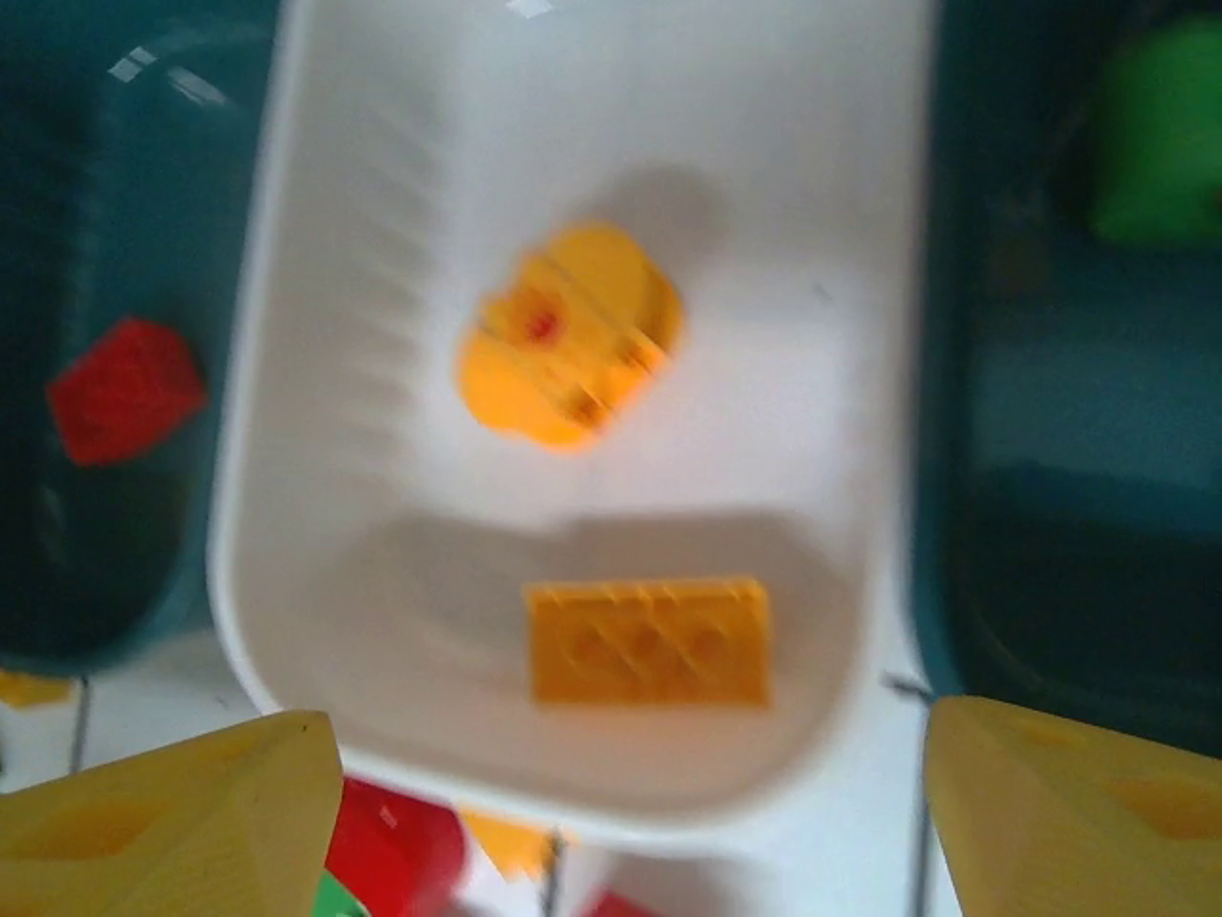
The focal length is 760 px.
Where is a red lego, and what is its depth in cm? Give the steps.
Pixel: (125, 386)
Edges: (65, 447), (185, 343)
Size in pixels = √((185 - 65)² + (447 - 343)²) = 159 px
True size ≈ 5.6 cm
Depth = focal length × true size / size in pixels = 760 × 5.6 / 159 = 26.8 cm
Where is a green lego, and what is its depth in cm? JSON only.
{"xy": [1156, 136], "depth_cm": 15.3}
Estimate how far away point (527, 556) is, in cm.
23.1
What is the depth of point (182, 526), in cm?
27.6
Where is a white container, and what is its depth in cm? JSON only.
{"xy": [802, 289], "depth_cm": 21.1}
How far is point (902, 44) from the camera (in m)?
0.209
